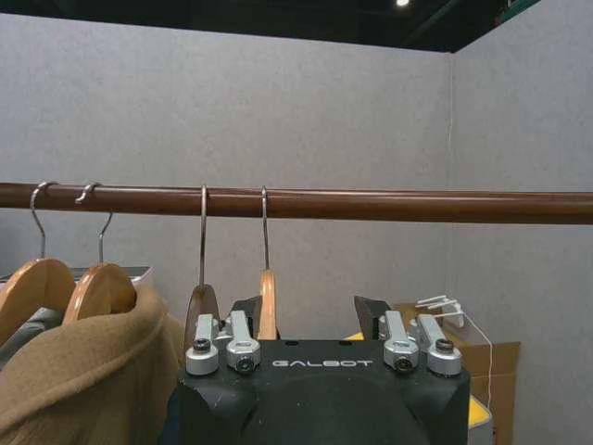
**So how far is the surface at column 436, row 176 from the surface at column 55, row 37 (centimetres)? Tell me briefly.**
Estimated: 206 cm.

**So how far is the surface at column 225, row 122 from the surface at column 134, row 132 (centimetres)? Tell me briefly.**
Estimated: 44 cm.

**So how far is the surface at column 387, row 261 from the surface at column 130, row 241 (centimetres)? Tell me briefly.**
Estimated: 138 cm.

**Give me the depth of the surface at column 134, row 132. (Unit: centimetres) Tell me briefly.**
Estimated at 178 cm.

